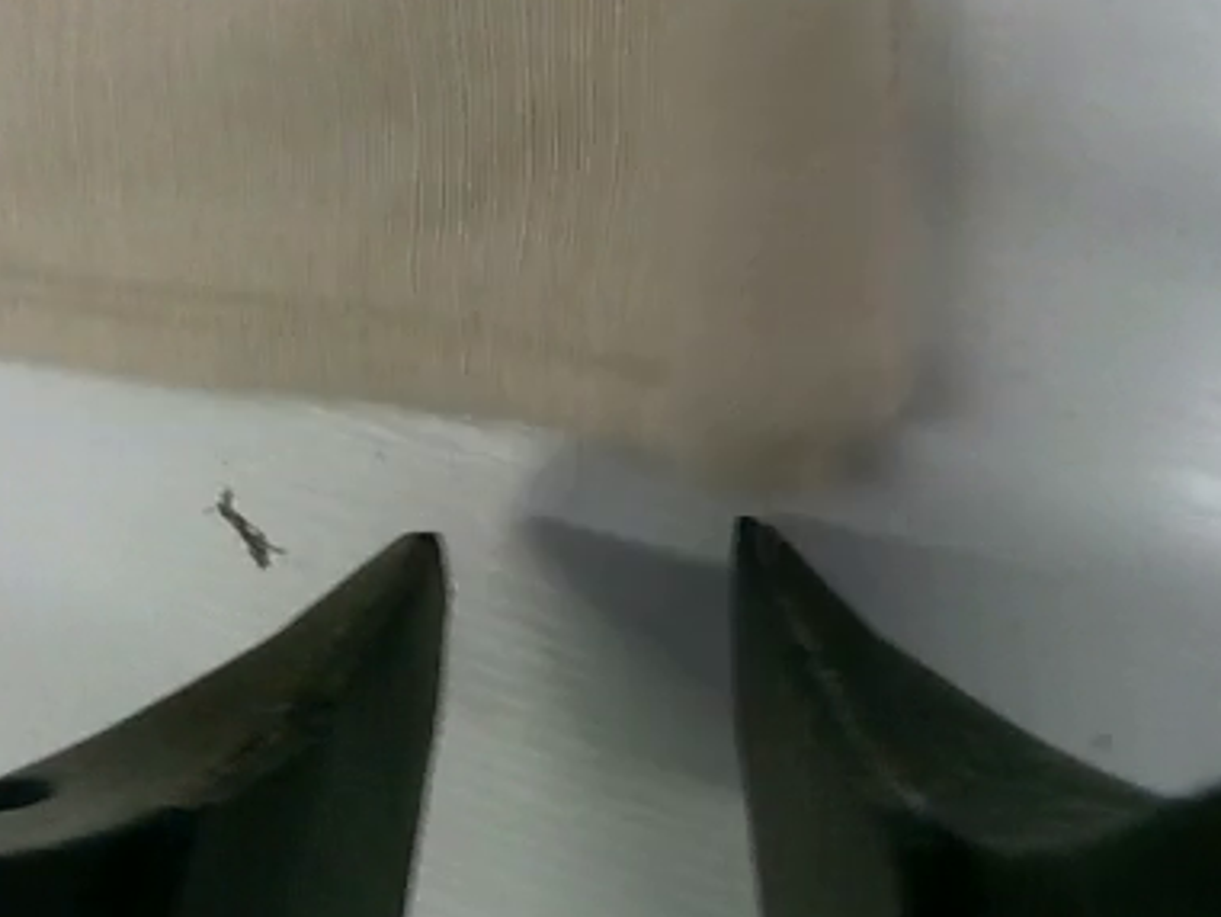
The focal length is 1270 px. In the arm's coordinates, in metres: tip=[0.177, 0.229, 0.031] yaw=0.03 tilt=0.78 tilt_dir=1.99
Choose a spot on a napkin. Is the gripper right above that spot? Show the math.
Napkin: pixel (241, 4)
Going straight down, the gripper lands at: (616, 539)
Offset right in the picture: about -0.046 m
Offset up in the picture: about 0.066 m
Picture right, in the arm's axes = (cos(yaw), sin(yaw)) = (cos(0.03), sin(0.03)) = (1.000, 0.030)
Picture up, in the arm's axes = (-sin(yaw), cos(yaw)) = (-0.030, 1.000)
Move = offset right * picture right + offset up * picture up = -0.046 * (1.000, 0.030) + 0.066 * (-0.030, 1.000) = (-0.048, 0.065) m
Target = tip + move = (0.177, 0.229) + (-0.048, 0.065) = (0.129, 0.294) m
Distance to move = sqrt((-0.048)^2 + 0.065^2) = 0.081 m
Lined up (within 0.02 m)? 0.081 >= 0.02, so no
